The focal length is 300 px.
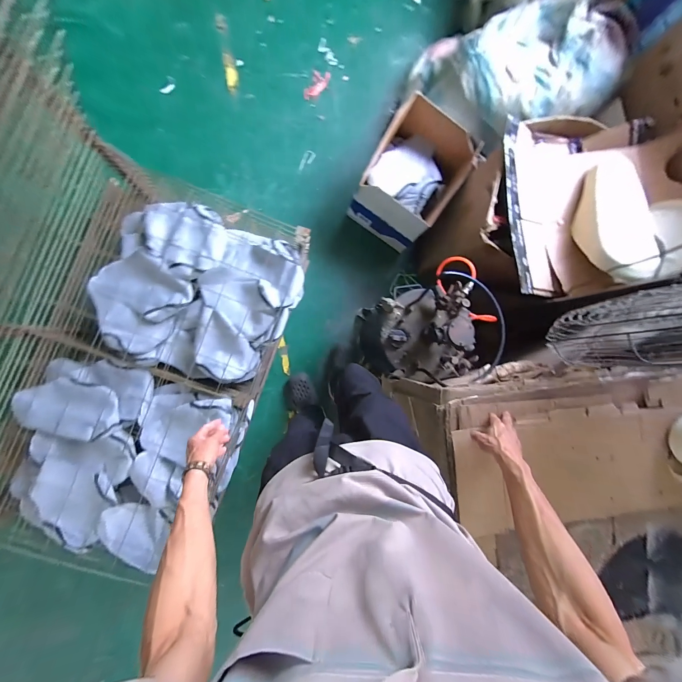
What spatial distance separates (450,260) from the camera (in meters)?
0.981

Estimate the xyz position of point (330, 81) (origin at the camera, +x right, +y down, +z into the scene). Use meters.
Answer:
(-0.052, -1.323, 1.506)

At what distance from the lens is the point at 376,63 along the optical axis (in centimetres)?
151.2

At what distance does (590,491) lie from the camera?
725 millimetres

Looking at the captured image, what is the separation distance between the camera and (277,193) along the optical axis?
1454mm

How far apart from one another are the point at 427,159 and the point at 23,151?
1.395 metres

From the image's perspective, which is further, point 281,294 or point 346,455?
point 281,294

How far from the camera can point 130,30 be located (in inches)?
52.14

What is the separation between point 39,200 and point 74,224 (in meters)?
0.119

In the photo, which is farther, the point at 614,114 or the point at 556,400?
the point at 614,114

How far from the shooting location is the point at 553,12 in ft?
3.974

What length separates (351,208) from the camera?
4.637 feet

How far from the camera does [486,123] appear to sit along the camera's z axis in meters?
1.207

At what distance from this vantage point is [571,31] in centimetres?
113.4

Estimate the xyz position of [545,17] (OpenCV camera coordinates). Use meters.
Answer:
(0.843, -1.332, 1.220)

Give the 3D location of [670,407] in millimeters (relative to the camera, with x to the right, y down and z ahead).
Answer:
(823, 166, 739)

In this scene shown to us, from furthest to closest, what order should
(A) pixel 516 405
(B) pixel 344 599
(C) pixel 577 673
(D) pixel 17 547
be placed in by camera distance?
(D) pixel 17 547, (A) pixel 516 405, (B) pixel 344 599, (C) pixel 577 673

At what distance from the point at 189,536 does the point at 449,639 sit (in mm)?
378

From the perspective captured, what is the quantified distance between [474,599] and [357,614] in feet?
0.348

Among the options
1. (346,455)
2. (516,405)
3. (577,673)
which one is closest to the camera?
(577,673)

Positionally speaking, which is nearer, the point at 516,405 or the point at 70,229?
the point at 516,405

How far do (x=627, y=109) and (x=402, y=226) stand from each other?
101.6 centimetres

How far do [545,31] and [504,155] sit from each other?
0.708 m
